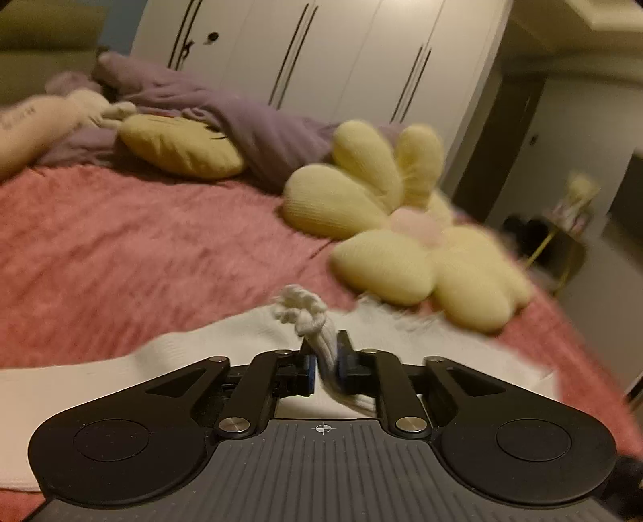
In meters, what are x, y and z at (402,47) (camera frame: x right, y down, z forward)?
(0.525, -1.417, 1.528)

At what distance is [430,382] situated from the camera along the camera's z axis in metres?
0.088

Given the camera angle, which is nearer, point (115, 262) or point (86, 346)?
point (86, 346)

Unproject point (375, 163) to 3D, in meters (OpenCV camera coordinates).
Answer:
(0.101, -0.191, 0.538)

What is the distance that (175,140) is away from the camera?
48.1 centimetres

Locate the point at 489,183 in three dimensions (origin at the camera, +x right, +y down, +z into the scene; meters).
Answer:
(1.890, -0.921, 2.938)

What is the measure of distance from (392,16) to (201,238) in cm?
198.0

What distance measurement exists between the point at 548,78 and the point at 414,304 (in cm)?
350.6

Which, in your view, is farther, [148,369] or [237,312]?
[237,312]

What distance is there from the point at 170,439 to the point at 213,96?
828 mm

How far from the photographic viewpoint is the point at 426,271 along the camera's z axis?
420mm

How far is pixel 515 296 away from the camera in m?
0.468

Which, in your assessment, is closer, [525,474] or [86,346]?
[525,474]

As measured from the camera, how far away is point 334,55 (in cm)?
157.4

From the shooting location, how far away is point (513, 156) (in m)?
2.583

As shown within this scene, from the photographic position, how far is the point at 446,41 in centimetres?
147.3

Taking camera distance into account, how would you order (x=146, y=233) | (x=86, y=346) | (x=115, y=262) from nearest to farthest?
(x=86, y=346)
(x=115, y=262)
(x=146, y=233)

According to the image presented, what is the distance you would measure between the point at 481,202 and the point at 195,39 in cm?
318.9

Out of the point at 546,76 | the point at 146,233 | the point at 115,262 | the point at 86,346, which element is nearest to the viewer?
the point at 86,346

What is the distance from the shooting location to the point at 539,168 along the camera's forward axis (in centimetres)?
215.7

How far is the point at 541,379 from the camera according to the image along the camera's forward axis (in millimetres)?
316

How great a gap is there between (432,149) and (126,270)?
608mm

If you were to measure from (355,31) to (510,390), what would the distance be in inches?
82.30
